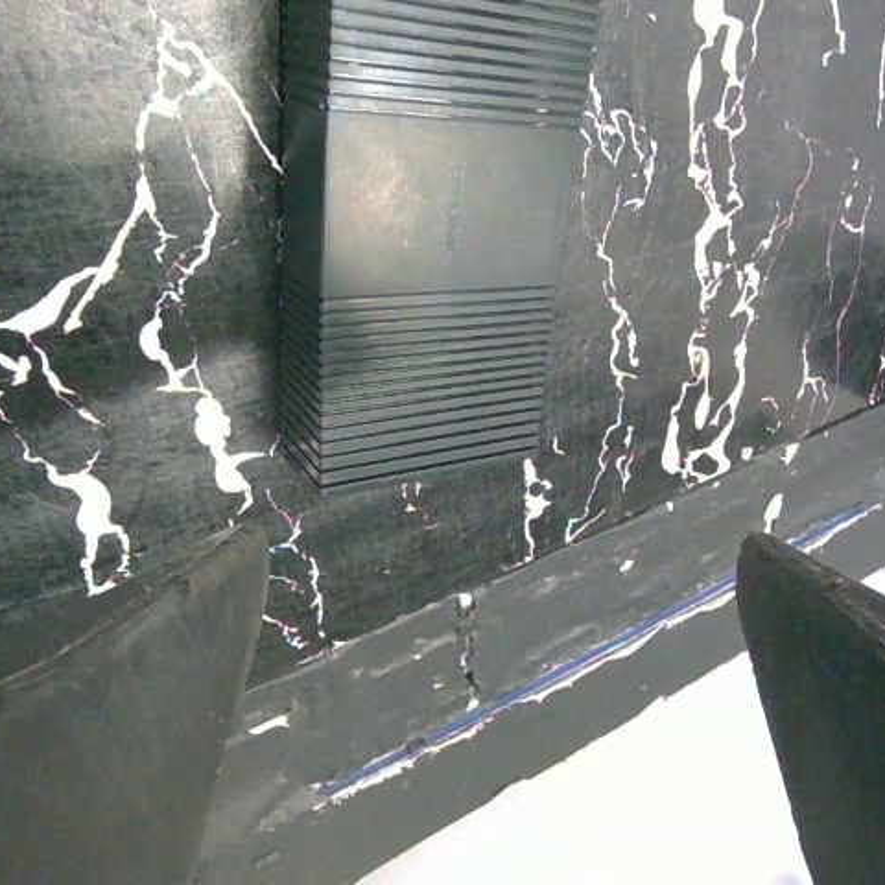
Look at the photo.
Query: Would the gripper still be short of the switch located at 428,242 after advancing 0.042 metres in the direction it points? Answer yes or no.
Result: yes
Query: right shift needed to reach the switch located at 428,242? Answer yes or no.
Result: no
